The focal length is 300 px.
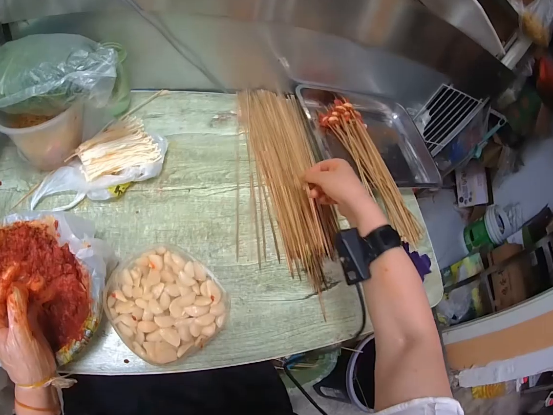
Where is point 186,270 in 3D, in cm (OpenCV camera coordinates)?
(-11.2, 8.0, 36.2)

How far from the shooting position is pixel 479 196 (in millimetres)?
2159

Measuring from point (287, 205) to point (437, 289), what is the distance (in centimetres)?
41.6

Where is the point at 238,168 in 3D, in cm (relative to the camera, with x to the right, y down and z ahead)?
(-7.1, -7.2, 55.2)

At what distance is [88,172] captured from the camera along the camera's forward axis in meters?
0.402

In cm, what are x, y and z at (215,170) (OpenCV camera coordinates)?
(-11.0, -6.8, 53.5)

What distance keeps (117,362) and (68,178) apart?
0.304 metres

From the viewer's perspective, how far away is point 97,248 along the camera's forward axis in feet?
1.069

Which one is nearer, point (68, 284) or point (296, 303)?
point (68, 284)

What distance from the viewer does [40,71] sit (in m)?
0.273

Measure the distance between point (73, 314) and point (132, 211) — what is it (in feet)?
0.627

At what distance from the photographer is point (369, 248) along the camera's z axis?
0.381 meters

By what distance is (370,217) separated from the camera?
396 millimetres

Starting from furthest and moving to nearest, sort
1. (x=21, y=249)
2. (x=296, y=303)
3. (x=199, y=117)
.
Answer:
1. (x=199, y=117)
2. (x=296, y=303)
3. (x=21, y=249)

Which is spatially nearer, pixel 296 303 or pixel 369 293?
pixel 369 293

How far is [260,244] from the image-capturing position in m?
0.501

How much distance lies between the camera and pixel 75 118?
0.362 m

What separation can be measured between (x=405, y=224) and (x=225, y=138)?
15.39 inches

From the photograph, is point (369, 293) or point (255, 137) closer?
point (369, 293)

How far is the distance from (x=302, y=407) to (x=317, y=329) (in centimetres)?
57.9

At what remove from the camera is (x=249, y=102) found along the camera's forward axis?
63.8 cm

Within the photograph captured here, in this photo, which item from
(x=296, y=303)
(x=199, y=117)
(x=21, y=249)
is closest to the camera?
(x=21, y=249)

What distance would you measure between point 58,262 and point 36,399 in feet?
0.629
